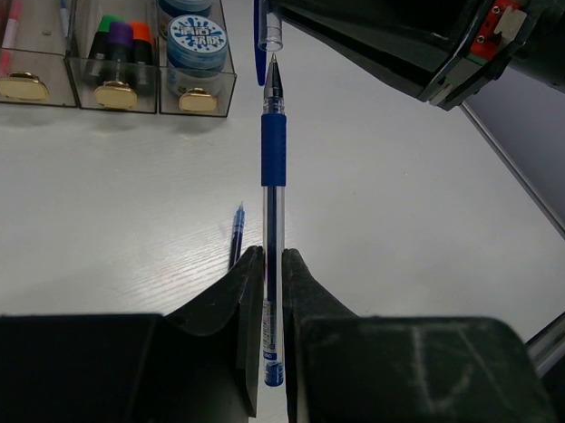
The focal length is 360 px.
Q: What's the range from the camera to the spot at x=200, y=205?
A: It's about 36.4 cm away.
Q: What's the range from the camera to the spot at x=382, y=180?
A: It's about 45.4 cm away.
Q: What's the range from the camera to the spot at x=287, y=39?
A: It's about 53.8 cm away.
Q: What's the range from the camera to the spot at x=195, y=228?
A: It's about 35.0 cm away.
